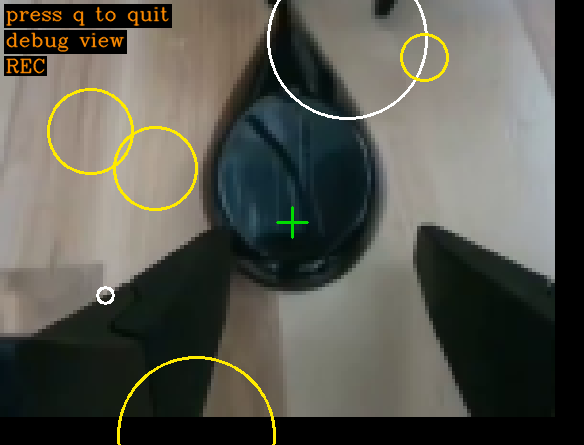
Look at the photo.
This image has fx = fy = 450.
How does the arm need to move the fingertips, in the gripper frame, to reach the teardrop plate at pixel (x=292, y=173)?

8 mm left, 17 mm up, 7 mm forward

